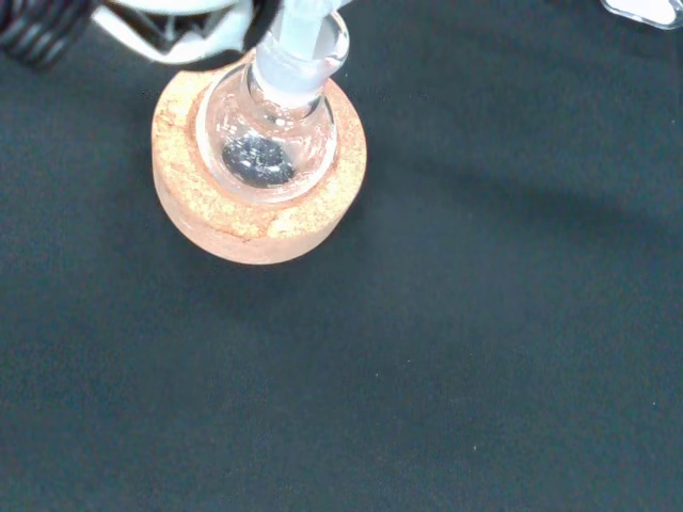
What's the camera depth reading for the flask at 268,144 (mm)? Return JSON.
Answer: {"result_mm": 225}
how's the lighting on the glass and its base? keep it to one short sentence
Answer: it's bright there, with parts looking washed out and shiny glints on the glass.
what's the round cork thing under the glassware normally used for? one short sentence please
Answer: it's used to hold a round-bottomed flask steady so it doesn't tip over.
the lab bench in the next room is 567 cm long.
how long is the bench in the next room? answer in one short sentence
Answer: the bench in the next room is 567 cm long.
What is the depth value of the surface at 358,334 (mm)? Return JSON.
Answer: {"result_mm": 257}
Need depth of the surface at 287,320 from the camera. (in mm) Return JSON.
Answer: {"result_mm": 251}
What's the range from the camera to the surface at 446,466 (mm)? Return JSON.
Answer: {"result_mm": 251}
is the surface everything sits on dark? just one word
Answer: yes
